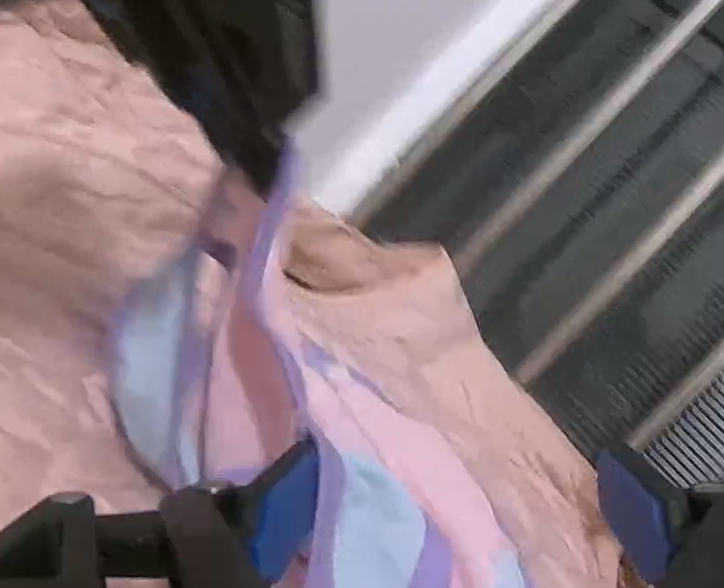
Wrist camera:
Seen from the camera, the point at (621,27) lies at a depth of 0.760 meters.
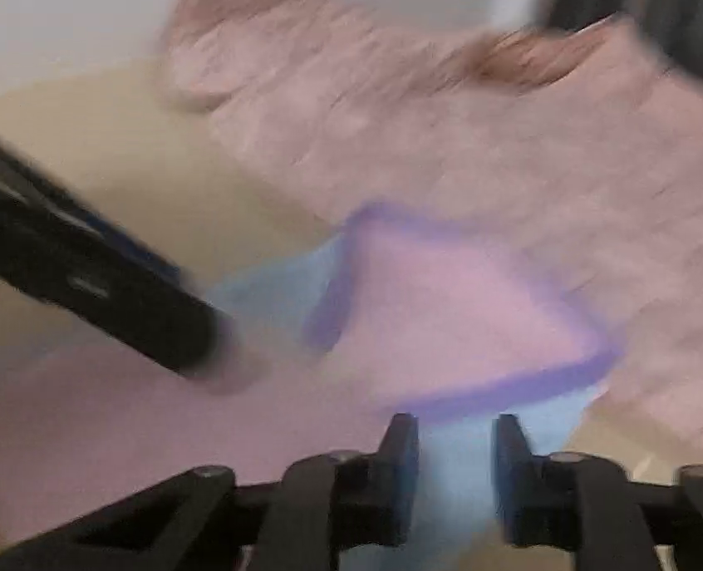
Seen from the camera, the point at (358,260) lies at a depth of 0.305 meters.
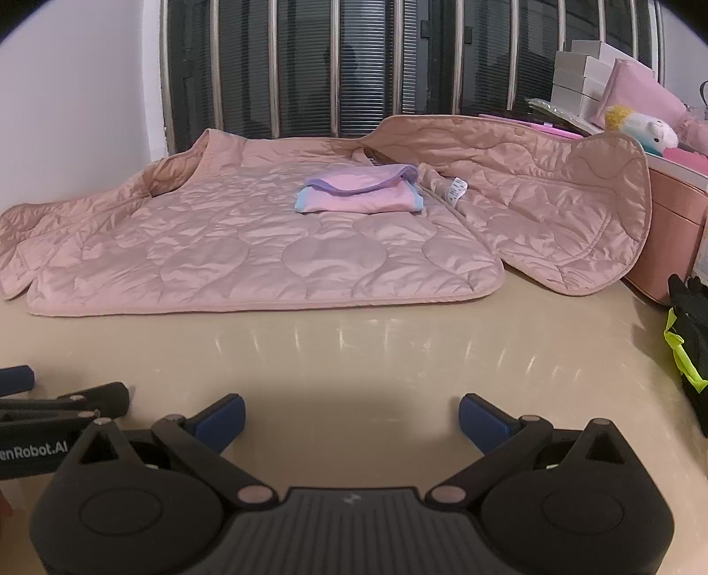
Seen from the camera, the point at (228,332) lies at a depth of 0.203 meters.
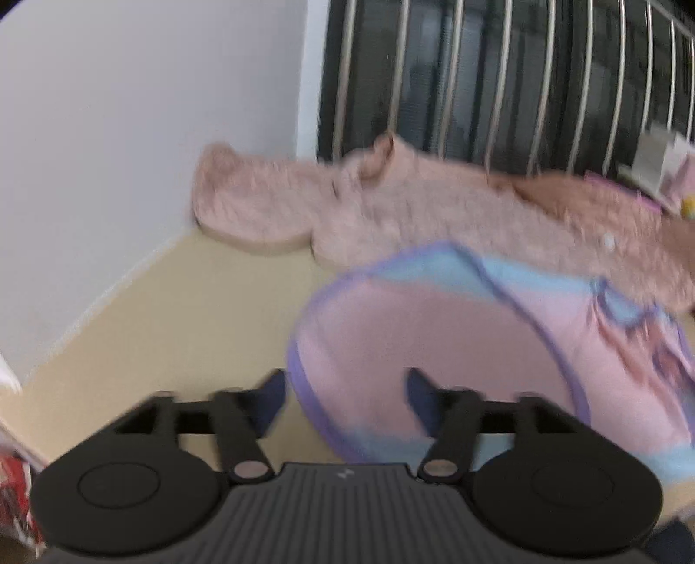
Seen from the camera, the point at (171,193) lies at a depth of 0.337 meters.
